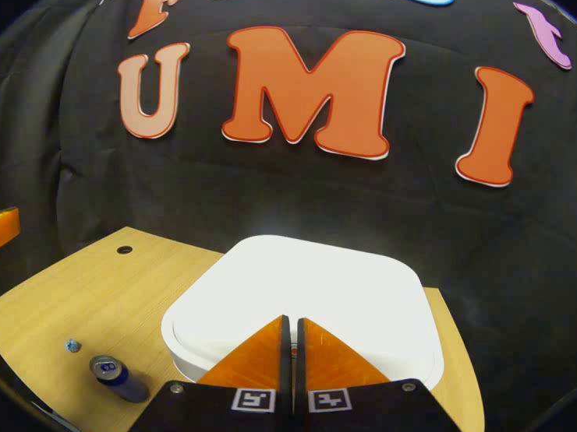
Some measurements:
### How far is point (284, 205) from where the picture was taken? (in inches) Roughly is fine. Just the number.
22

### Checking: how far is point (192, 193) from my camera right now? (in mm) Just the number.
628

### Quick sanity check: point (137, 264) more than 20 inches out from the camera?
yep

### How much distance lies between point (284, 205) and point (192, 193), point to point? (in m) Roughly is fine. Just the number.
0.26

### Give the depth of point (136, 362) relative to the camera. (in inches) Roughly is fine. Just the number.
12

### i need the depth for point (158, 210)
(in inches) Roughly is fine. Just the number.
28

